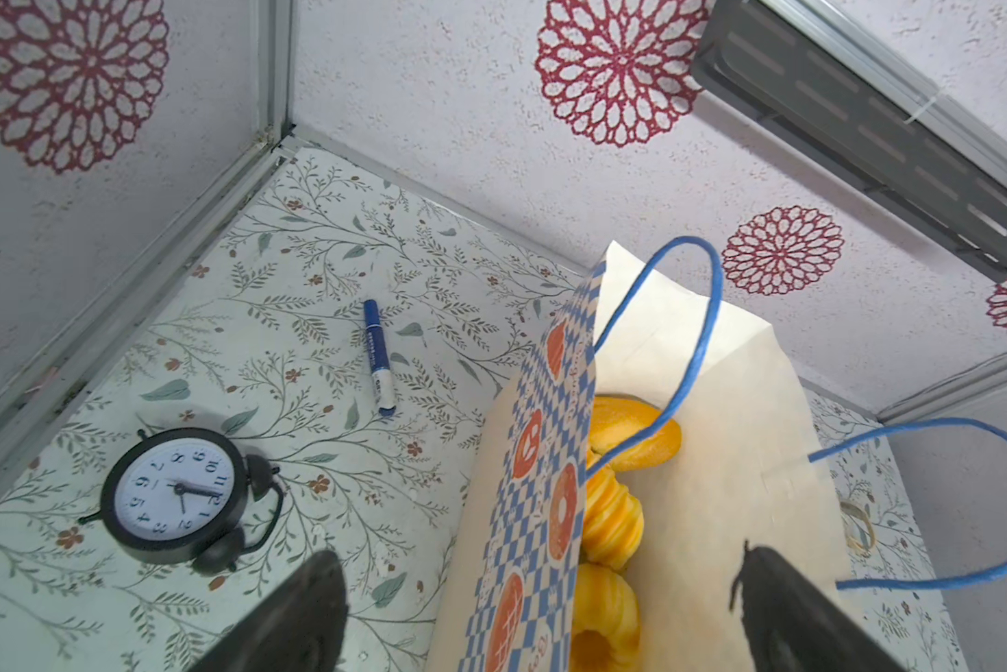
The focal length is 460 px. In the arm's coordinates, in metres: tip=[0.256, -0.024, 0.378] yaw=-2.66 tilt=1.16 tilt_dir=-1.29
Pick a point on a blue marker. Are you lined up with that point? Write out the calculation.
Blue marker: at (385, 391)
Spot straight below the gripper: (344, 660)
Error right in the picture ~ -0.015 m, after correcting for the viewing angle (in raw pixels, the point is right of the landing spot)
Error up in the picture ~ 0.210 m
Picture right, in the arm's axes = (cos(yaw), sin(yaw)) = (cos(-2.66), sin(-2.66)) = (-0.886, -0.463)
Picture up, in the arm's axes = (-sin(yaw), cos(yaw)) = (0.463, -0.886)
Move = error right * picture right + error up * picture up = -0.015 * (-0.886, -0.463) + 0.210 * (0.463, -0.886) = (0.111, -0.179) m
New position = tip + move = (0.256, -0.024) + (0.111, -0.179) = (0.367, -0.203) m
Distance to move = sqrt(0.111**2 + (-0.179)**2) = 0.211 m
Lined up (within 0.02 m)? 0.211 >= 0.02, so no
